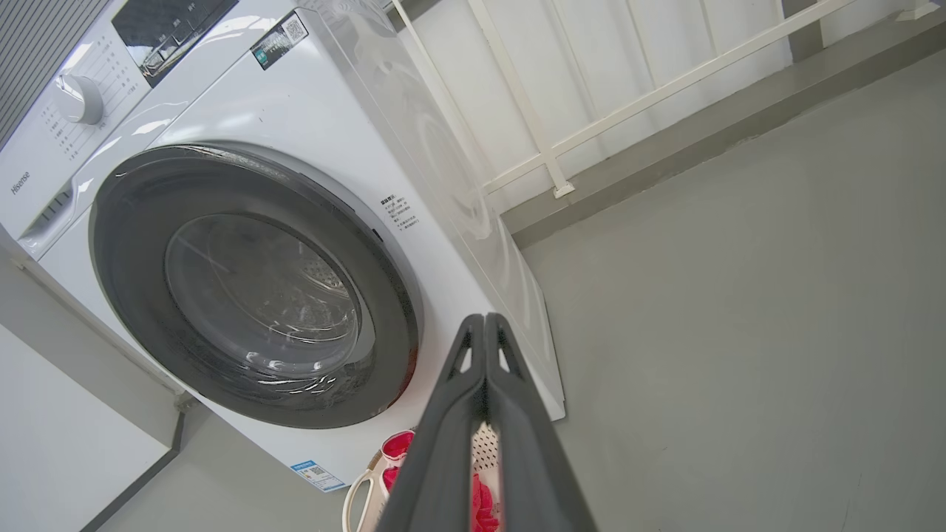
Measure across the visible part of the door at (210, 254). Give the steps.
Actual size ~ 45.3 cm
Edge pixels: (106, 181), (402, 390)
Size in the image = sqrt((402 - 106)**2 + (390 - 181)**2) = 362 px
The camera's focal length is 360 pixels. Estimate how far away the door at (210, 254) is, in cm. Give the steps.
Depth = focal length * actual size / size in the image = 360 * 45.3 / 362 = 45.0 cm
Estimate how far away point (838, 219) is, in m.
0.65
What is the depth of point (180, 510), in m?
1.12
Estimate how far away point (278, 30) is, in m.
0.37
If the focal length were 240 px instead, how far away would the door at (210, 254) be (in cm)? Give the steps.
Depth = focal length * actual size / size in the image = 240 * 45.3 / 362 = 30.0 cm
